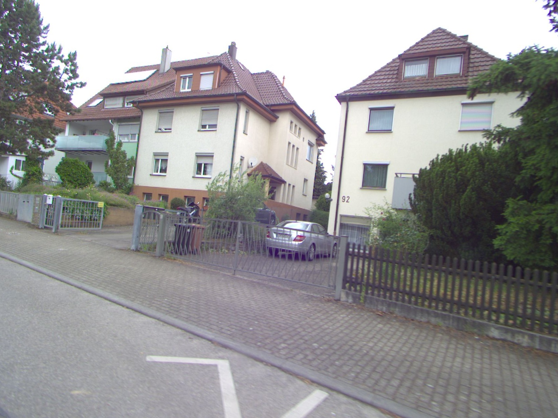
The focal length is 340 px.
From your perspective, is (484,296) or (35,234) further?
(35,234)

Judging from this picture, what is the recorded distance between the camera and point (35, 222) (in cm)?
1253

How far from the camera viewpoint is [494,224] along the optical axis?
8579 millimetres

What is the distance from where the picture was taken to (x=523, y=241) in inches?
272

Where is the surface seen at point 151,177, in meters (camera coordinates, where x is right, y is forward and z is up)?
(-8.79, 23.56, 2.06)

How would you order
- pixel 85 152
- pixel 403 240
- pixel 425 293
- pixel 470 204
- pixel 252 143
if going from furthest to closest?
1. pixel 85 152
2. pixel 252 143
3. pixel 403 240
4. pixel 470 204
5. pixel 425 293

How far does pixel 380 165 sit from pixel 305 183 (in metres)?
11.0

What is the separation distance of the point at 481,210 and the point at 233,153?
14737 mm

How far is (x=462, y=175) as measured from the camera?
9.12 m

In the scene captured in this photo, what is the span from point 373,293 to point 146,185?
2066 centimetres

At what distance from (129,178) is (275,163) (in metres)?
11.5

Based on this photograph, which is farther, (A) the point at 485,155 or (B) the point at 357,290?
(A) the point at 485,155

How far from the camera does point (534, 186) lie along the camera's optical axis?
29.3ft

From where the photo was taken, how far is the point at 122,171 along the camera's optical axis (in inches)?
919

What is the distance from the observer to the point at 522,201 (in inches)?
334

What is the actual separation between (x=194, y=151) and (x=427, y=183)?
51.8 ft

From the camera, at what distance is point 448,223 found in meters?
9.36

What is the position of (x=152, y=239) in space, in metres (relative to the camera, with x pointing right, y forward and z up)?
(-3.93, 10.52, -0.91)

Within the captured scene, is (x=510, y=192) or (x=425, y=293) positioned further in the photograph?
(x=510, y=192)

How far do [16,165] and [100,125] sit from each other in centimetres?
1161

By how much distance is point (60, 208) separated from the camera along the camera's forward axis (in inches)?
468

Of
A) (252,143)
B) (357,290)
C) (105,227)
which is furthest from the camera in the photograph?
(252,143)

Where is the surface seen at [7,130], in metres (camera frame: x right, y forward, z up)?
(-14.63, 18.23, 4.10)
